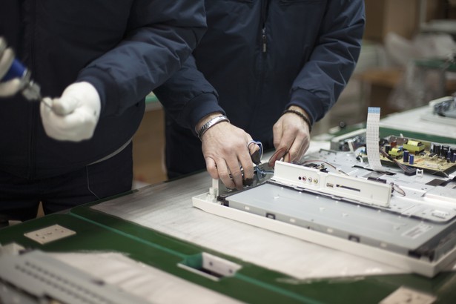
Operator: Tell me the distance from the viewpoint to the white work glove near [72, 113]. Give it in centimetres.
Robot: 150.6 centimetres
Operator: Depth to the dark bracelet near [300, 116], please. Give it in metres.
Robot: 1.999 metres
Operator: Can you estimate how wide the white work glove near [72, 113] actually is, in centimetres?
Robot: 11.3 centimetres
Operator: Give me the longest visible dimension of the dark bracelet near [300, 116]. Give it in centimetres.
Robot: 6.7 centimetres
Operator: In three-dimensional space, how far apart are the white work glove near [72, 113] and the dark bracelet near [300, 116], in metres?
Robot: 0.660 metres
